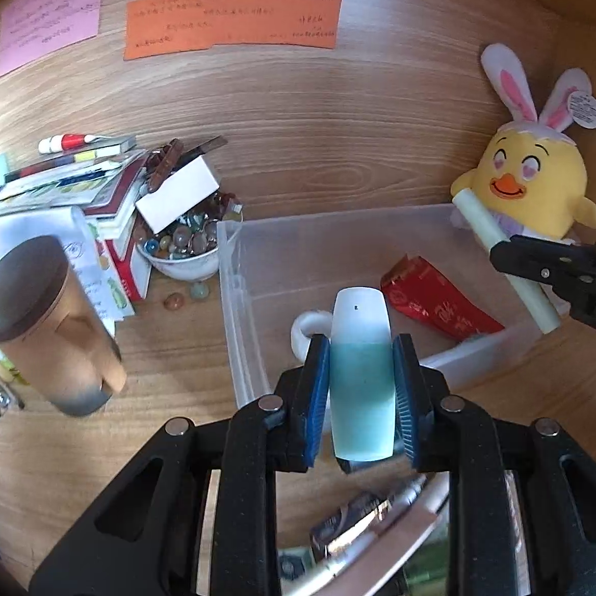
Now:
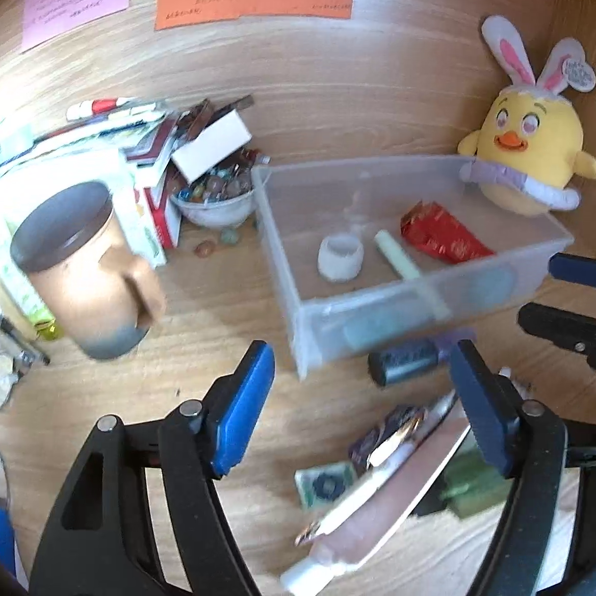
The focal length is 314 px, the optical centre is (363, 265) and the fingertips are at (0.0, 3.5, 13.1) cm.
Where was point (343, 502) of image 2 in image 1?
[301, 585]
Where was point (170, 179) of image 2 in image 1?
[137, 227]
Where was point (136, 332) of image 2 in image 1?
[101, 394]
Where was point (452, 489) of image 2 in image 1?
[413, 577]
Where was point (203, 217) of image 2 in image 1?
[170, 271]
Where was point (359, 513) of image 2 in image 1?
[316, 595]
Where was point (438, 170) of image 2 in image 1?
[425, 219]
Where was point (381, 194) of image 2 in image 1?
[360, 248]
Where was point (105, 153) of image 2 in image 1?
[60, 211]
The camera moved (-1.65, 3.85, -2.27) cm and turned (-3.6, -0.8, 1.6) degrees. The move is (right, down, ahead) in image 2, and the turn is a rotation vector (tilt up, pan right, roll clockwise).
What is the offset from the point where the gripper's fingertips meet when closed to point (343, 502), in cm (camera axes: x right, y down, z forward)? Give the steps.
Match in image 1: (301, 585)
Lens distortion: too large to triangulate
Depth by eye ≈ 12.3 cm
Right of the camera ≈ -1.0 cm
Down from the camera ≈ 11.8 cm
From the fingertips = (right, down, depth) - fingertips = (-1.0, 11.8, 12.3) - (0.0, 3.5, 13.1) = (-1.0, 8.3, -0.8) cm
Would closing now pinch that exact spot? no
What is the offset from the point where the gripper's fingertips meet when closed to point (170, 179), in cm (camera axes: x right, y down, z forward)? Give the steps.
Match in image 1: (137, 227)
Lens distortion: too large to triangulate
Depth by eye ≈ 25.3 cm
Right of the camera ≈ -18.6 cm
Down from the camera ≈ -8.3 cm
From the fingertips = (right, down, depth) - fingertips = (-18.6, -8.3, 25.3) - (0.0, 3.5, 13.1) = (-18.6, -11.8, 12.2) cm
Would closing now pinch that exact spot? no
